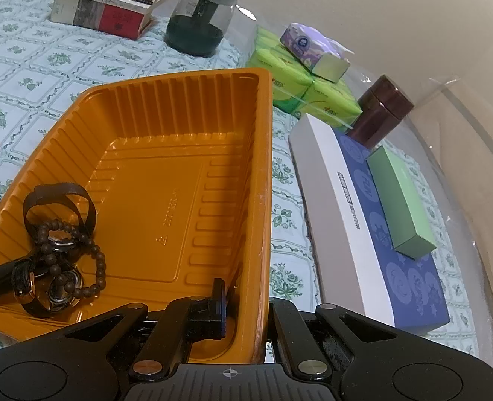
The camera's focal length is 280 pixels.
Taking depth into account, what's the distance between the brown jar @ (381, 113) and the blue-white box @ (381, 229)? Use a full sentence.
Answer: Taking depth into account, the brown jar @ (381, 113) and the blue-white box @ (381, 229) are 0.325 metres apart.
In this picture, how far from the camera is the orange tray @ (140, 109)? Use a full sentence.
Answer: The orange tray @ (140, 109) appears at a camera distance of 0.264 metres.
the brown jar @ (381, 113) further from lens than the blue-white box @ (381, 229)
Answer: yes
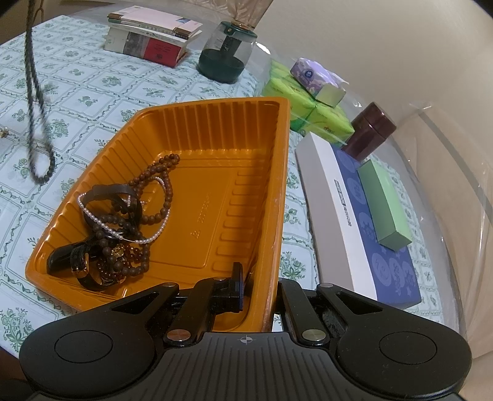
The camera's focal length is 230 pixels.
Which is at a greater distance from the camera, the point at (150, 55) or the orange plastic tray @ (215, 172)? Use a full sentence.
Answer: Comparing the point at (150, 55) with the orange plastic tray @ (215, 172), the object at greater depth is the point at (150, 55).
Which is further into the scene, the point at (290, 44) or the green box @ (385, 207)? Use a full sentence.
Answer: Of the point at (290, 44) and the green box @ (385, 207), the one with the larger depth is the point at (290, 44).
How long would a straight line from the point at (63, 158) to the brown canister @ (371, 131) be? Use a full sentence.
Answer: Measured in 3D, the distance from the point at (63, 158) to the brown canister @ (371, 131) is 0.676 metres.
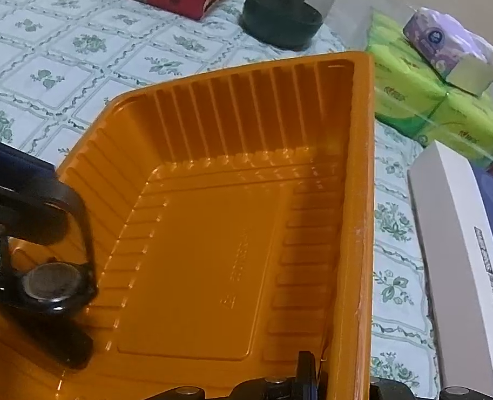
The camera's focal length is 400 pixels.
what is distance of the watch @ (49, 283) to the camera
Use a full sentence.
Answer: From the viewpoint of this photo, the watch @ (49, 283) is 0.164 metres away.
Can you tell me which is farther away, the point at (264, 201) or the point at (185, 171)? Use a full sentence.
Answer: For the point at (264, 201) versus the point at (185, 171), the deeper object is the point at (185, 171).
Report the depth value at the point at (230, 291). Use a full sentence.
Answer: Relative to the camera, the point at (230, 291) sits at a depth of 0.207 metres.
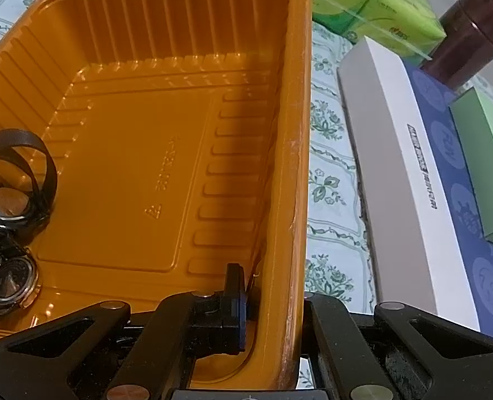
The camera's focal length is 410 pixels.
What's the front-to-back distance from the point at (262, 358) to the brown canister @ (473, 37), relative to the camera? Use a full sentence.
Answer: The difference in camera distance, the brown canister @ (473, 37) minus the point at (262, 358), is 0.426 metres.
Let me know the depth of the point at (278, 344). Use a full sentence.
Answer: Looking through the camera, the point at (278, 344) is about 0.093 metres away.
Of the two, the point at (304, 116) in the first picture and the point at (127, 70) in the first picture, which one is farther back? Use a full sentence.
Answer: Seen from the camera, of the point at (304, 116) in the first picture and the point at (127, 70) in the first picture the further one is the point at (304, 116) in the first picture.
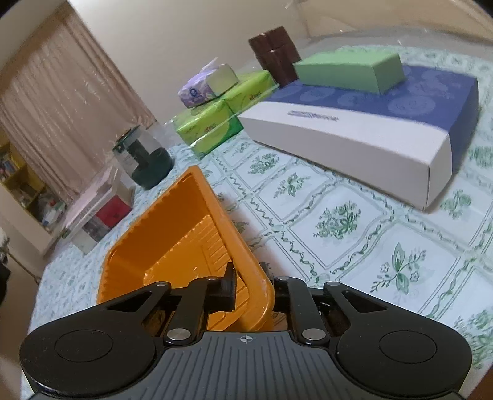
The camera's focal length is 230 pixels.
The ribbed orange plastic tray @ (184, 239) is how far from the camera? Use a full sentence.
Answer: From the lens, the ribbed orange plastic tray @ (184, 239) is about 0.305 metres away.
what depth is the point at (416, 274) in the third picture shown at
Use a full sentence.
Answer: The camera depth at the point at (416, 274) in the third picture shown is 0.342 metres.
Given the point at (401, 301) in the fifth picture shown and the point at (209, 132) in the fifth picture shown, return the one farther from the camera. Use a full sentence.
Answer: Of the point at (401, 301) in the fifth picture shown and the point at (209, 132) in the fifth picture shown, the camera is farther from the point at (209, 132) in the fifth picture shown.
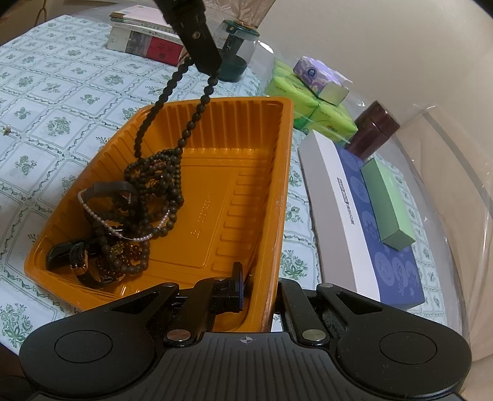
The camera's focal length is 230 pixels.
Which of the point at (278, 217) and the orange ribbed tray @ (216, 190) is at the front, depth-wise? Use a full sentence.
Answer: For the point at (278, 217) versus the orange ribbed tray @ (216, 190), closer to the camera is the point at (278, 217).
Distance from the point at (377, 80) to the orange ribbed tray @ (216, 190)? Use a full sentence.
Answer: The real-world distance between the orange ribbed tray @ (216, 190) and the point at (377, 80) is approximately 1.454 metres.
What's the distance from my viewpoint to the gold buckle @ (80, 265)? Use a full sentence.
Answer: By my estimate, the gold buckle @ (80, 265) is 0.135 metres from the camera.
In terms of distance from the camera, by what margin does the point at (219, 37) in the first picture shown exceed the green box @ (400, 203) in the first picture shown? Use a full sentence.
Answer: The extra depth of the point at (219, 37) in the first picture shown over the green box @ (400, 203) in the first picture shown is 0.135 metres.
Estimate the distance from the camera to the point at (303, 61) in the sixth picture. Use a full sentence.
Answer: The camera's distance to the point at (303, 61) in the sixth picture comes out to 0.492 metres.
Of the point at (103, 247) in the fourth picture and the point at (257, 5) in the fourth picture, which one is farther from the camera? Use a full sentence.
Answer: Of the pair the point at (257, 5) in the fourth picture and the point at (103, 247) in the fourth picture, the one farther out is the point at (257, 5) in the fourth picture.
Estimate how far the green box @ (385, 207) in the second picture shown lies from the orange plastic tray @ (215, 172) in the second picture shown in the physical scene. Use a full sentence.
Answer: Going straight from the orange plastic tray @ (215, 172) in the second picture shown to the green box @ (385, 207) in the second picture shown covers 0.307 metres.
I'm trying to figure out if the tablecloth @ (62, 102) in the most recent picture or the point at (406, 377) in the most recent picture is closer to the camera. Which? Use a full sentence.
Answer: In the comparison between the tablecloth @ (62, 102) in the most recent picture and the point at (406, 377) in the most recent picture, the closer to the camera is the point at (406, 377) in the most recent picture.
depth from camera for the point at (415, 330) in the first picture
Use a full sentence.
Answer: The z-distance from the camera to the point at (415, 330) in the first picture is 0.300 metres.
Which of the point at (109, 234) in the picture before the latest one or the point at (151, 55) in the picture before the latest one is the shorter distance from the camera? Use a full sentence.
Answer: From the camera's viewpoint, the closer of the point at (109, 234) in the picture before the latest one and the point at (151, 55) in the picture before the latest one is the point at (109, 234) in the picture before the latest one.
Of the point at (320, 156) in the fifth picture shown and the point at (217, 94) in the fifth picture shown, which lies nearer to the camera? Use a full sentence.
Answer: Comparing how far the point at (320, 156) in the fifth picture shown and the point at (217, 94) in the fifth picture shown are from the camera, the nearer is the point at (320, 156) in the fifth picture shown.
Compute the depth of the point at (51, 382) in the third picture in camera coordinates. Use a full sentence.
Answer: The distance from the camera to the point at (51, 382) in the third picture is 0.185 metres.
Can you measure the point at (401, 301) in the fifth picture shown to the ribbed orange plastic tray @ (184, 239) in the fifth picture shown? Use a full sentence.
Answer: A string stretched from the point at (401, 301) in the fifth picture shown to the ribbed orange plastic tray @ (184, 239) in the fifth picture shown would measure 0.263 metres.
